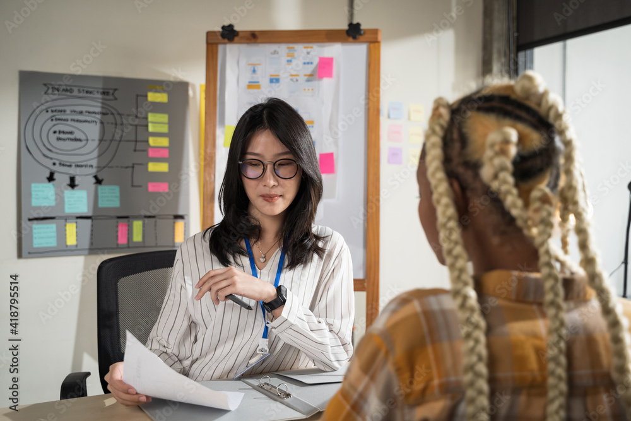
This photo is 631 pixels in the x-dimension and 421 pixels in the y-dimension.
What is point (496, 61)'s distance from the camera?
9.96 feet

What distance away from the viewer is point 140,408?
1.08 meters

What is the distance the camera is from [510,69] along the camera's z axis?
119 inches

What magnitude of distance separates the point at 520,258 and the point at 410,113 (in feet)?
8.14

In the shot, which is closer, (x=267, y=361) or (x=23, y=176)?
(x=267, y=361)

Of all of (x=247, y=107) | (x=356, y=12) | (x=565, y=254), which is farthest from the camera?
(x=356, y=12)

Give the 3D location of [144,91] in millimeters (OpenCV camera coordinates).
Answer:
(-933, -649, 2604)

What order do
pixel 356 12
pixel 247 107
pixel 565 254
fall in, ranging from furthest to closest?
pixel 356 12 > pixel 247 107 > pixel 565 254

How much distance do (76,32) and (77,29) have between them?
15 mm

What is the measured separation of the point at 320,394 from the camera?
1.13 meters

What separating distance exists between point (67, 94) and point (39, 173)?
432mm

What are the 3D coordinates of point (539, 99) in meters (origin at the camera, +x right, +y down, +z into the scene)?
(0.30, -0.15, 0.63)

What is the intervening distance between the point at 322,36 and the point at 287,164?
1173mm

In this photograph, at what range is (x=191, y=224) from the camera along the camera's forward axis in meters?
2.73

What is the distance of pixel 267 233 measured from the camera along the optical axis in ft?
5.32

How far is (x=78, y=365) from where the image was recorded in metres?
2.55

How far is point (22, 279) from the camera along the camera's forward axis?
8.02 feet

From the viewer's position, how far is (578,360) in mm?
594

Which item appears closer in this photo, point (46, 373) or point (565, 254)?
point (565, 254)

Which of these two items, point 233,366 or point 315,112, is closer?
point 233,366

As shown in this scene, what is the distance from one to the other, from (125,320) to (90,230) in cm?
105

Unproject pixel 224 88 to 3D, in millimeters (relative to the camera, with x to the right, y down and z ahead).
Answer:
(-458, -620, 2410)

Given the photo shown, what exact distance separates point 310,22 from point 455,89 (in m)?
1.04
